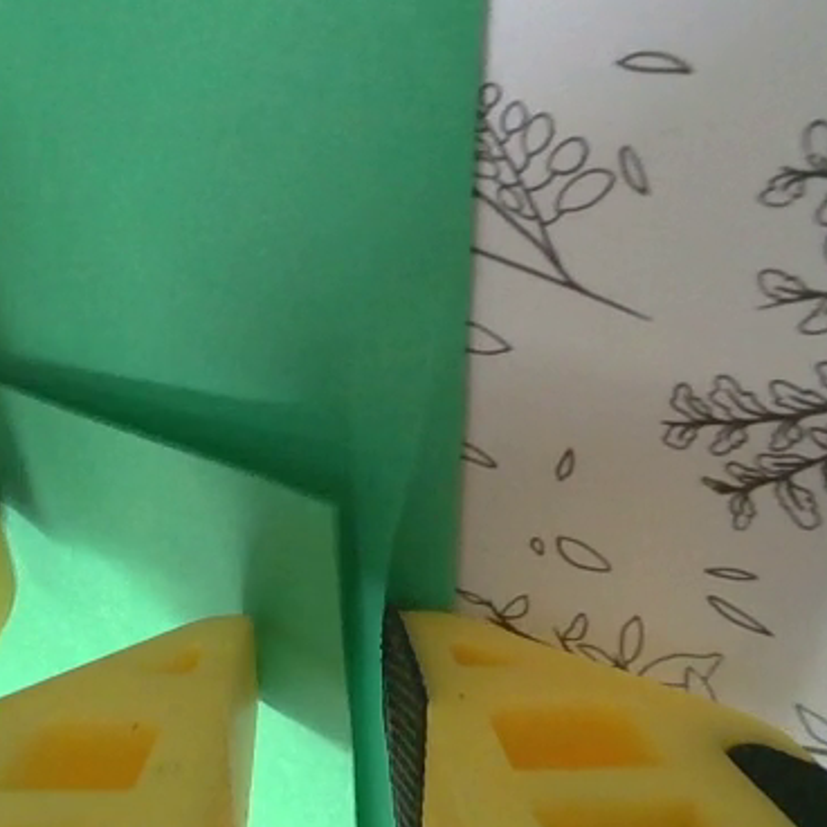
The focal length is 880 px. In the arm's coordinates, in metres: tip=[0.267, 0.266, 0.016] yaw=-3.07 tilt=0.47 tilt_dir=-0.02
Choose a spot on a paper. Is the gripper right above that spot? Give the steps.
Paper: pixel (108, 70)
Spot straight below the gripper: (332, 639)
Gap right in the image ~ -0.025 m
Gap up in the image ~ 0.059 m
Image right, in the arm's axes = (cos(yaw), sin(yaw)) = (cos(-3.07), sin(-3.07)) = (-0.997, -0.072)
Image up, in the arm's axes = (-sin(yaw), cos(yaw)) = (0.072, -0.997)
Move = gap right * image right + gap up * image up = -0.025 * (-0.997, -0.072) + 0.059 * (0.072, -0.997) = (0.029, -0.057) m
Goal = tip + move = (0.267, 0.266) + (0.029, -0.057) = (0.296, 0.209) m
Distance to move = sqrt(0.029**2 + (-0.057)**2) = 0.064 m
Lined up (within 0.02 m)? 0.064 >= 0.02, so no
